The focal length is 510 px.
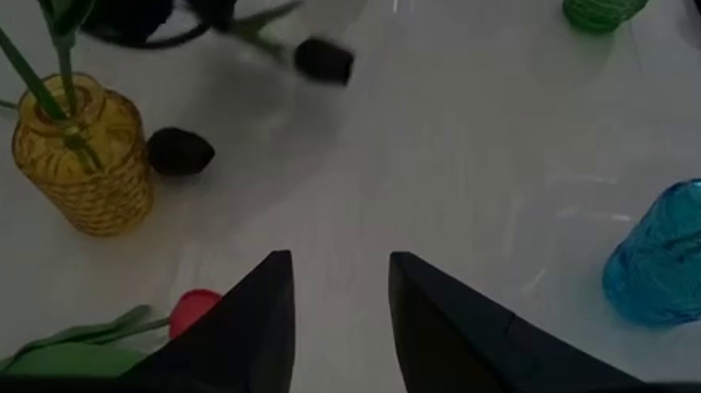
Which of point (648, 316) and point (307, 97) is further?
point (307, 97)

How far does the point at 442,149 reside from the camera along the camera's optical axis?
0.398m

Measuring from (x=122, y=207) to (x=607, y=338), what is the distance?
30.9 cm

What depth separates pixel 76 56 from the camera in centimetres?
40.8

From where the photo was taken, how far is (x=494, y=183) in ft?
1.268

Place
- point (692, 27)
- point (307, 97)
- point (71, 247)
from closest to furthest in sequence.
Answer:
point (71, 247) → point (307, 97) → point (692, 27)

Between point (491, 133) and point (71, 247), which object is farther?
point (491, 133)

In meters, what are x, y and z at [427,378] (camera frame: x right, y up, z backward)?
(0.012, -0.029, -0.085)

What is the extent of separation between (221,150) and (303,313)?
13.7 cm

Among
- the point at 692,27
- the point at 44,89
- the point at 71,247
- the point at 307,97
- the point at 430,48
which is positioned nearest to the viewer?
the point at 44,89

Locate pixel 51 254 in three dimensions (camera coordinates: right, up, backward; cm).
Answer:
(-19.2, -3.8, -31.1)

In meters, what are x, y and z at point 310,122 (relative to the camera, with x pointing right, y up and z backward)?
(-0.032, 0.058, -0.398)

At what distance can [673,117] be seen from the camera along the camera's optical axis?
0.446 metres

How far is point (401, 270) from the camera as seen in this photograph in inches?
3.84

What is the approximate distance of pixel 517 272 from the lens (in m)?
0.350

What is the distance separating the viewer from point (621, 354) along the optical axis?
1.077ft

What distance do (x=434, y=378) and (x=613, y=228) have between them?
0.342 meters

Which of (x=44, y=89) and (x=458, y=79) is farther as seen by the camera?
(x=458, y=79)

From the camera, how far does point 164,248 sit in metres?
0.325

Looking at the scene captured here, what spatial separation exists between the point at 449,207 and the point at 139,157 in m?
0.211

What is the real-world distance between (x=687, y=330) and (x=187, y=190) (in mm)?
335

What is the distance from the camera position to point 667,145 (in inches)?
16.81
